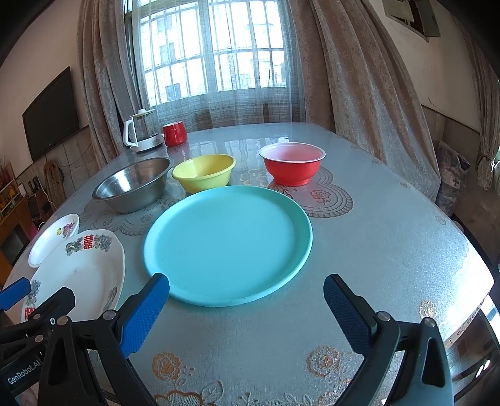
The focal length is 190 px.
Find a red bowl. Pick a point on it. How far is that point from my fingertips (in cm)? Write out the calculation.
Where the fingertips would meet: pixel (247, 271), depth ≈ 12.9 cm
Red bowl: pixel (292, 164), depth ≈ 27.3 cm
Ahead = object depth - fingertip depth = 27.3 - 12.9 = 14.4 cm
Right of the fingertips ≈ 6.8 cm
Down from the fingertips ≈ -11.7 cm
Total distance = sqrt(ahead^2 + right^2 + down^2) = sqrt(14.4^2 + 6.8^2 + (-11.7)^2) = 19.8 cm
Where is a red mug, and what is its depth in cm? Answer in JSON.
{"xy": [174, 131], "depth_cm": 61.8}
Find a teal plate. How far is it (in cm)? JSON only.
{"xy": [228, 245], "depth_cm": 21.8}
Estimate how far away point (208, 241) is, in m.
0.226
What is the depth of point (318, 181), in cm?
32.9
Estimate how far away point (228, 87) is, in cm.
97.2
